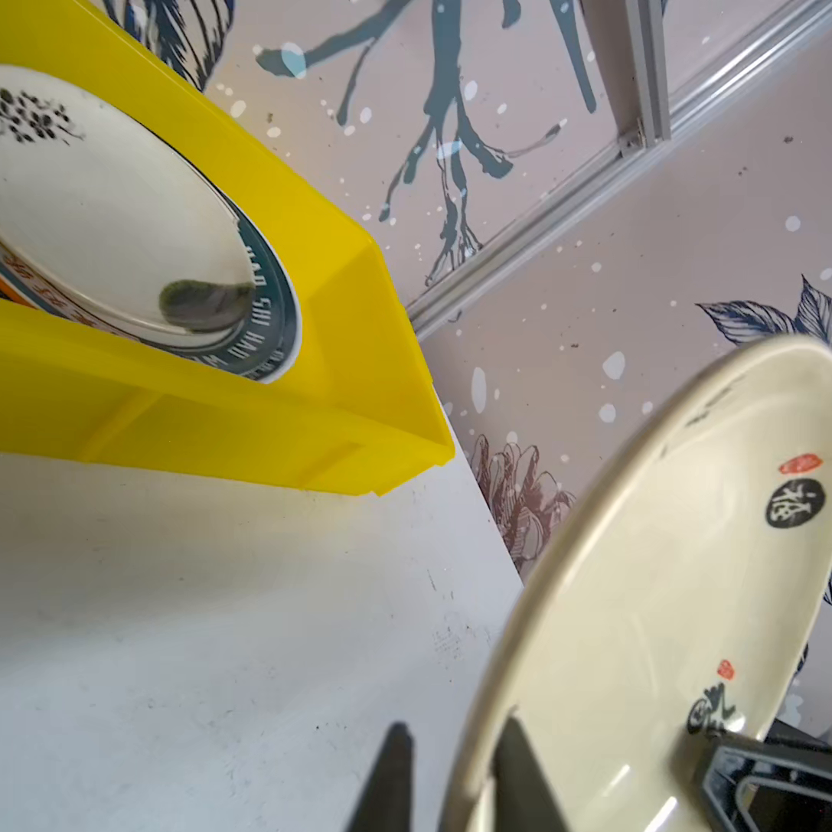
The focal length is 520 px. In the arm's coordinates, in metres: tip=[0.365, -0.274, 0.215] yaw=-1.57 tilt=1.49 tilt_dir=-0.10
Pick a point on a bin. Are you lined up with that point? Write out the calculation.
Bin: pixel (35, 383)
Going straight down, the gripper lands: below the picture
Offset right in the picture ≈ -0.101 m
Offset up in the picture ≈ 0.135 m
Picture right, in the arm's axes = (cos(yaw), sin(yaw)) = (cos(-1.57), sin(-1.57)) = (0.001, -1.000)
Picture up, in the arm's axes = (-sin(yaw), cos(yaw)) = (1.000, 0.001)
Move = offset right × picture right + offset up × picture up = -0.101 × (0.001, -1.000) + 0.135 × (1.000, 0.001) = (0.135, 0.101) m
Target = tip + move = (0.365, -0.274) + (0.135, 0.101) = (0.500, -0.173) m
Length of the move = √(0.135² + 0.101²) = 0.169 m
Lined up (within 0.02 m)? 0.169 ≥ 0.02, so no
